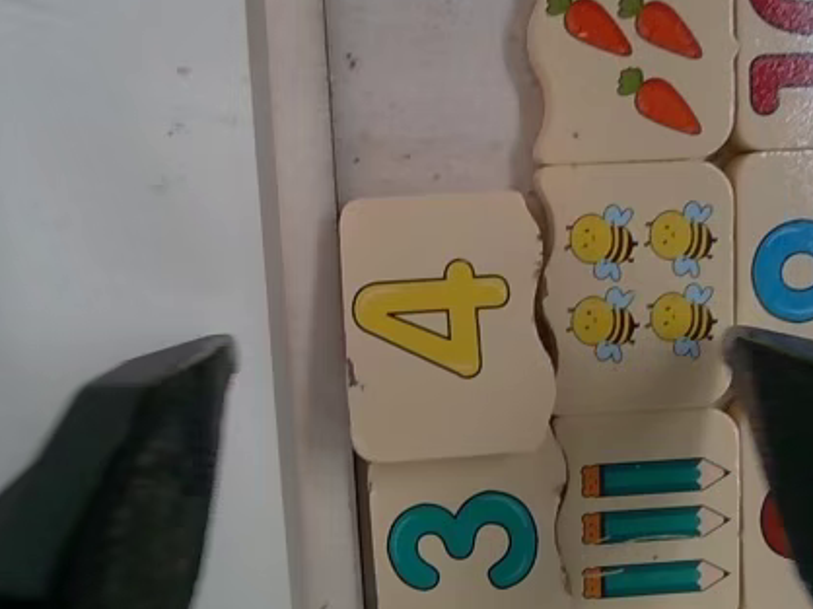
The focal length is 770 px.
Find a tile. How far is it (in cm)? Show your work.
Location: (452, 370)
Edge pixels: (440, 195), (454, 455)
Size in pixels = sqrt((454 - 440)**2 + (455 - 195)**2) = 260 px
Actual size ~ 3.6 cm
Distance from the camera = focal length * actual size / size in pixels = 770 * 3.6 / 260 = 10.7 cm
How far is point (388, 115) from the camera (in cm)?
10.7
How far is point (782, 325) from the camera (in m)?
0.11
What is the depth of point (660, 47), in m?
0.11
